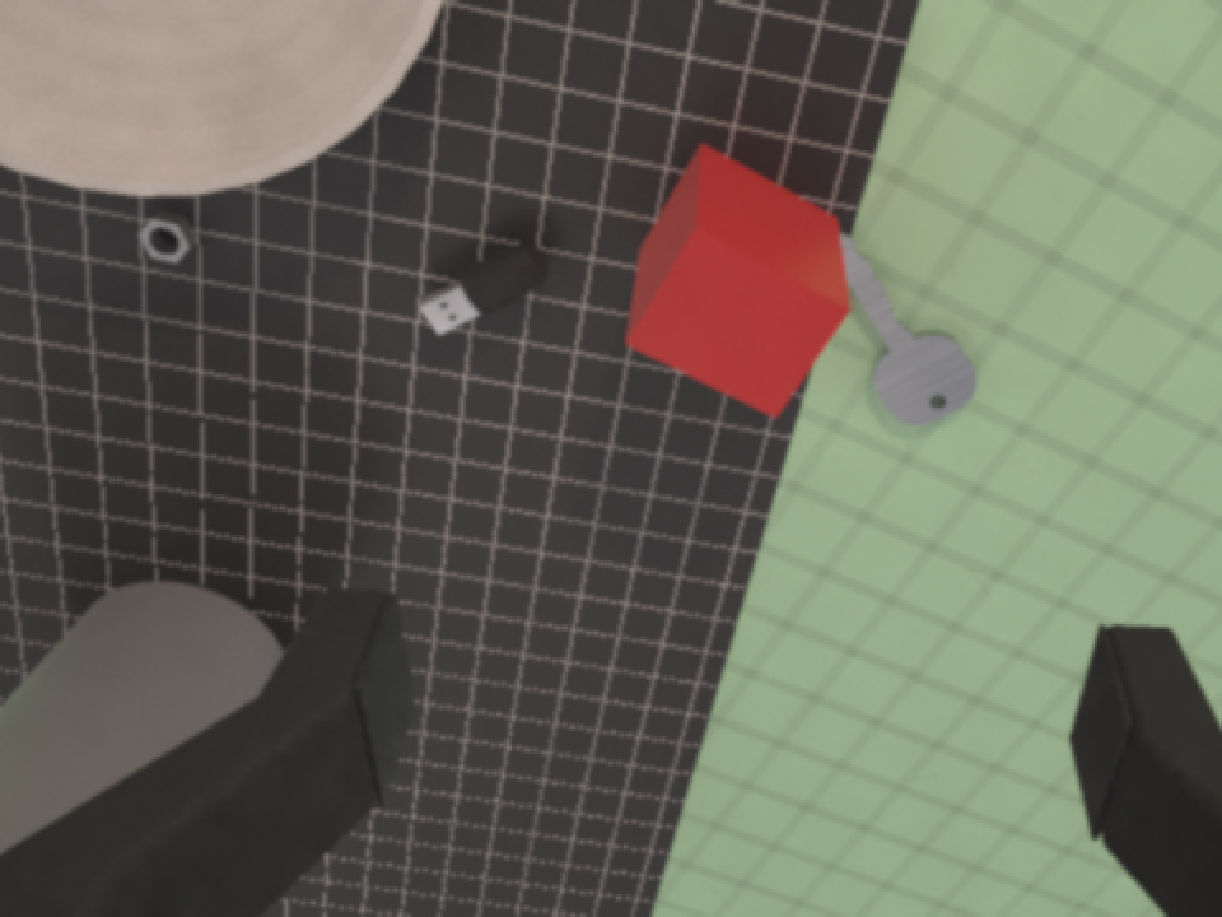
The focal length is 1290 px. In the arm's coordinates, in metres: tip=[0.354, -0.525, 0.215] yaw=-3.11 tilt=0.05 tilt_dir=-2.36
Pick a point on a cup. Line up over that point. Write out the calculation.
Cup: pixel (92, 719)
Spot straight below the gripper: (742, 155)
Error right in the image ≈ -0.147 m
Error up in the image ≈ -0.119 m
Image right, in the arm's axes = (cos(yaw), sin(yaw)) = (cos(-3.11), sin(-3.11)) = (-1.000, -0.032)
Image up, in the arm's axes = (-sin(yaw), cos(yaw)) = (0.032, -1.000)
Move = error right · image right + error up · image up = -0.147 · (-1.000, -0.032) + (-0.119) · (0.032, -1.000) = (0.143, 0.124) m
Target = tip + move = (0.354, -0.525) + (0.143, 0.124) = (0.497, -0.401) m
Length of the move = √(0.143² + 0.124²) = 0.189 m
Lined up before the move (within 0.02 m)? 0.189 ≥ 0.02, so no
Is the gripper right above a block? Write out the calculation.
Block: pixel (739, 284)
Spot straight below the gripper: (742, 155)
Error right in the image ≈ 0.000 m
Error up in the image ≈ -0.009 m
Image right, in the arm's axes = (cos(yaw), sin(yaw)) = (cos(-3.11), sin(-3.11)) = (-1.000, -0.032)
Image up, in the arm's axes = (-sin(yaw), cos(yaw)) = (0.032, -1.000)
Move = error right · image right + error up · image up = 0.000 · (-1.000, -0.032) + (-0.009) · (0.032, -1.000) = (0.000, 0.009) m
Target = tip + move = (0.354, -0.525) + (0.000, 0.009) = (0.354, -0.516) m
Length of the move = √(0.000² + 0.009²) = 0.009 m
Lined up (within 0.02 m)? 0.009 < 0.02, so yes
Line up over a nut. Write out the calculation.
Nut: pixel (159, 243)
Spot straight below the gripper: (742, 155)
Error right in the image ≈ -0.131 m
Error up in the image ≈ -0.025 m
Image right, in the arm's axes = (cos(yaw), sin(yaw)) = (cos(-3.11), sin(-3.11)) = (-1.000, -0.032)
Image up, in the arm's axes = (-sin(yaw), cos(yaw)) = (0.032, -1.000)
Move = error right · image right + error up · image up = -0.131 · (-1.000, -0.032) + (-0.025) · (0.032, -1.000) = (0.130, 0.029) m
Target = tip + move = (0.354, -0.525) + (0.130, 0.029) = (0.484, -0.496) m
Length of the move = √(0.130² + 0.029²) = 0.133 m
Lined up before the move (within 0.02 m)? 0.133 ≥ 0.02, so no
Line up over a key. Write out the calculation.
Key: pixel (910, 352)
Spot straight below the gripper: (742, 155)
Error right in the image ≈ 0.043 m
Error up in the image ≈ -0.046 m
Image right, in the arm's axes = (cos(yaw), sin(yaw)) = (cos(-3.11), sin(-3.11)) = (-1.000, -0.032)
Image up, in the arm's axes = (-sin(yaw), cos(yaw)) = (0.032, -1.000)
Move = error right · image right + error up · image up = 0.043 · (-1.000, -0.032) + (-0.046) · (0.032, -1.000) = (-0.044, 0.045) m
Target = tip + move = (0.354, -0.525) + (-0.044, 0.045) = (0.310, -0.480) m
Length of the move = √((-0.044)² + 0.045²) = 0.063 m
Lined up before the move (within 0.02 m)? 0.063 ≥ 0.02, so no
